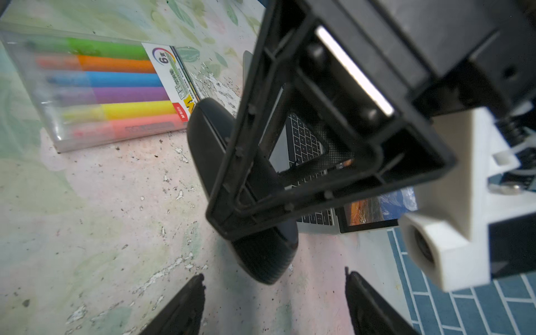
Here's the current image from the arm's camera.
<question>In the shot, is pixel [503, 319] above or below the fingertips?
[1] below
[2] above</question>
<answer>1</answer>
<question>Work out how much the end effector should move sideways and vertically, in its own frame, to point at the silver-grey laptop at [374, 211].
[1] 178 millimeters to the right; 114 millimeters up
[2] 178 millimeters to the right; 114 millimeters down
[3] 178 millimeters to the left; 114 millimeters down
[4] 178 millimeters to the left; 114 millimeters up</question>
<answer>2</answer>
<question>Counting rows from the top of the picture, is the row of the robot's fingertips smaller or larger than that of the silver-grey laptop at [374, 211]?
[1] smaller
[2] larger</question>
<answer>2</answer>
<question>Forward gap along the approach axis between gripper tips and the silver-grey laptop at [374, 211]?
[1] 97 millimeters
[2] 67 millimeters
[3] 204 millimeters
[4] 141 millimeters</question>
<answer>3</answer>
